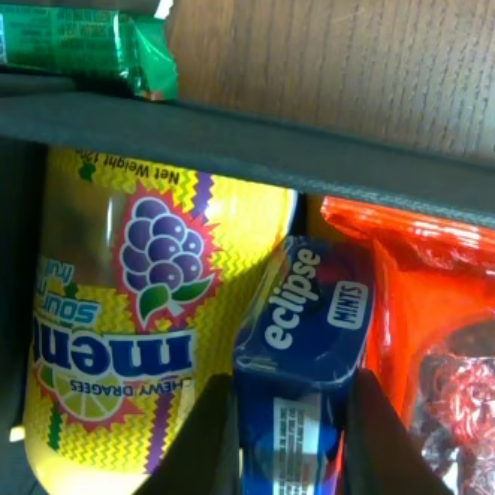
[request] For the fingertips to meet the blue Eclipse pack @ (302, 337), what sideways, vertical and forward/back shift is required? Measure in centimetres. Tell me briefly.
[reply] Shift 0 cm to the right, 2 cm up and 0 cm back.
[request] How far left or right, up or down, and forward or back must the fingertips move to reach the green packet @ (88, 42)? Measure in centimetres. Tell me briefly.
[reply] Shift 5 cm to the left, 6 cm up and 6 cm forward.
